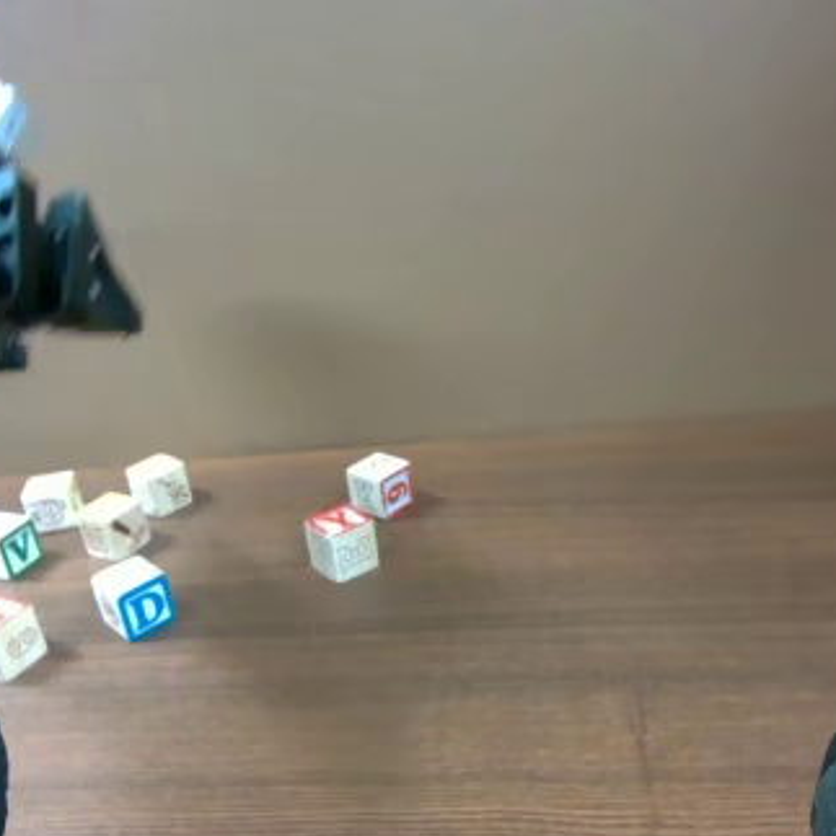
Suppose this photo were printed on window glass so it reads correctly from indoors. Seen from outdoors, is the pale block at x=342, y=539 to the right or left of the blue-marked cube at x=128, y=586?
Left
Which of the gripper's sides, left or right, faces away from the pale block at x=342, y=539 from the wrist camera's view?
Right
